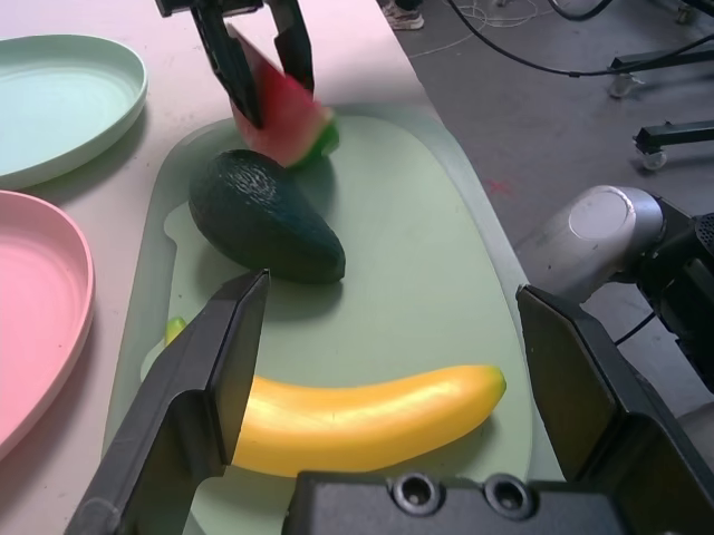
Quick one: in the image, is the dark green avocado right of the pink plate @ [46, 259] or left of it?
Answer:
right
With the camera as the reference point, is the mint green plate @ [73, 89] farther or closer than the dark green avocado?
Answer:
farther
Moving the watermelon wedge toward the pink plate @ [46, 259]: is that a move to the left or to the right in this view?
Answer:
left
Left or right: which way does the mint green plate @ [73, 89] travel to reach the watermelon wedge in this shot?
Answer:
right
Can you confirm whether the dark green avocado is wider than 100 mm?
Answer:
No
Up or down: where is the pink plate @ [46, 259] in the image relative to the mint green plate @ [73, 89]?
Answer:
down
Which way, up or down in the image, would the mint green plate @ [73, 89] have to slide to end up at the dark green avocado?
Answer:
down
